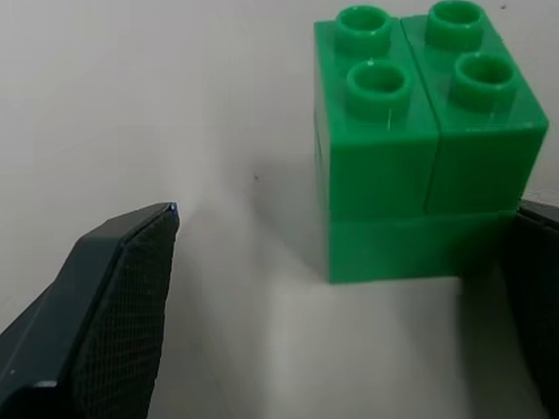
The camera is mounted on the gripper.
1. Depth reading at the point at (270,225) in millimetres? Just the number.
107
2. How much distance separates the camera from the point at (284,257) in millimetres? Just the number.
103
3. depth from camera for the point at (263,160)
(in millimetres) Just the number.
117
4. Range to the point at (391,403) in millimetres? Just the number.
86
5. Does the point at (319,383) lie beyond 200 mm of the camera? (yes/no)
No.
